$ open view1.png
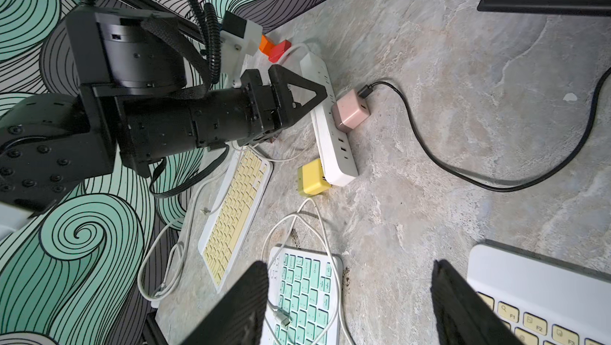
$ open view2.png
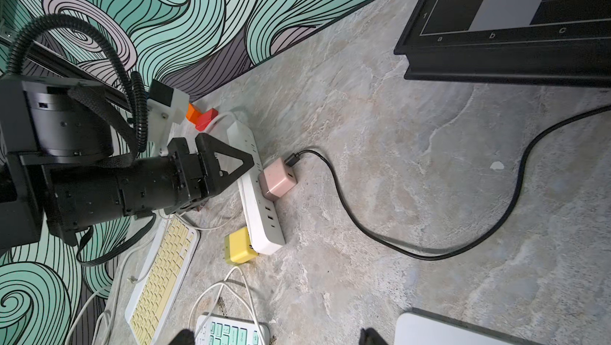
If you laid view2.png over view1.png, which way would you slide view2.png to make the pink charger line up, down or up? Up
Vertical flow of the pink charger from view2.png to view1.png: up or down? Up
